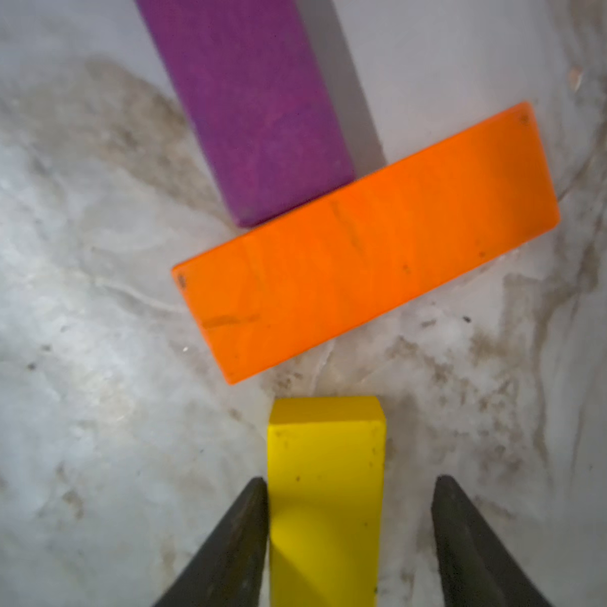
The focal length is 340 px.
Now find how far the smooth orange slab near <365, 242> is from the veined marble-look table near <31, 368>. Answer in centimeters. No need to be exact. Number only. 9
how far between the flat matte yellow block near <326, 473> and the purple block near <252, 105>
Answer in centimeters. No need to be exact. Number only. 8
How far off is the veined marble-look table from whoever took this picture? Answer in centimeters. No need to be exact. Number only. 9
